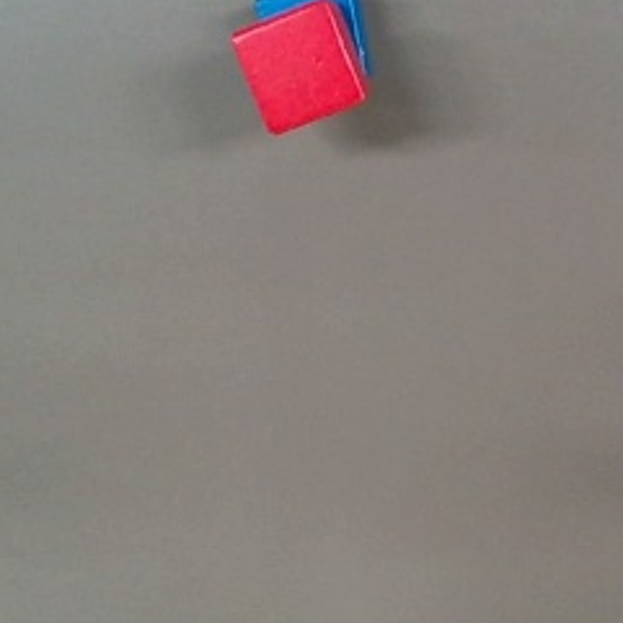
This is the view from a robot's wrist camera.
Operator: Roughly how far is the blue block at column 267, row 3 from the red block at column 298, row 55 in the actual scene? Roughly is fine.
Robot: ~6 centimeters.
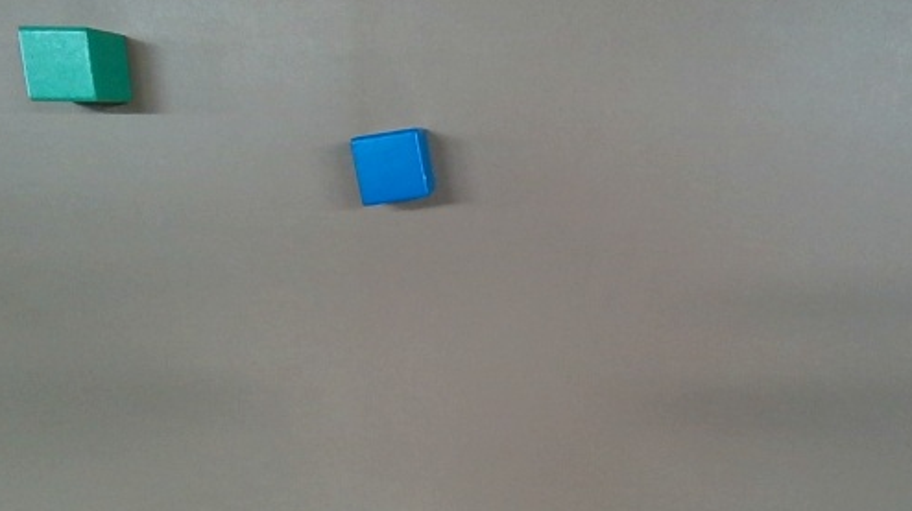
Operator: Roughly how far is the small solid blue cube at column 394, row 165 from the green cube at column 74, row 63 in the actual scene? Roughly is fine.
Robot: ~23 centimeters.
